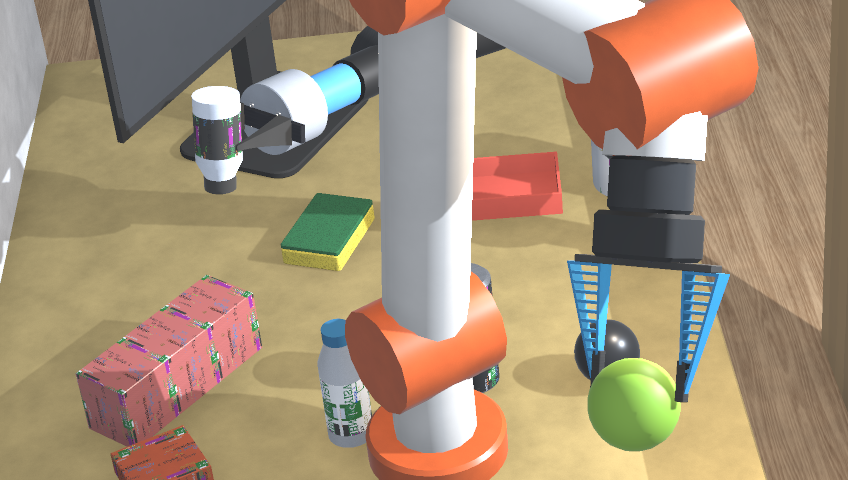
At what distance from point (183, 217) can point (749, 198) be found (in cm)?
135.0

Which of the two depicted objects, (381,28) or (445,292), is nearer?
(381,28)

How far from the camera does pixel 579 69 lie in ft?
5.011

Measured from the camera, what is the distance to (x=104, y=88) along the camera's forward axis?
8.542 ft

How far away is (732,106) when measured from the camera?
1.561 meters

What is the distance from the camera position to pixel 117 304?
7.191ft

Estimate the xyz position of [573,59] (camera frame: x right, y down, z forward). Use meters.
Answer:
(0.116, -0.140, 1.523)

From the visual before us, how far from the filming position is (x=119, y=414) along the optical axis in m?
1.960

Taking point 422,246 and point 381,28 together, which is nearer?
point 381,28

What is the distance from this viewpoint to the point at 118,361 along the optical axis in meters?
1.981

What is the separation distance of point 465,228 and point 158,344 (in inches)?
16.69

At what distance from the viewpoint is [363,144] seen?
7.961 feet

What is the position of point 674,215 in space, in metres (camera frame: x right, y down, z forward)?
(0.194, -0.019, 1.514)

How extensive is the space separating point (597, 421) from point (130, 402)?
23.42 inches

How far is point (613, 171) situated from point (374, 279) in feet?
2.252

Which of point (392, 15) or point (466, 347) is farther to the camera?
point (466, 347)

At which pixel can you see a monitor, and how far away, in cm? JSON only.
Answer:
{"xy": [179, 52], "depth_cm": 224.8}

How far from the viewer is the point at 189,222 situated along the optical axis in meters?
2.317
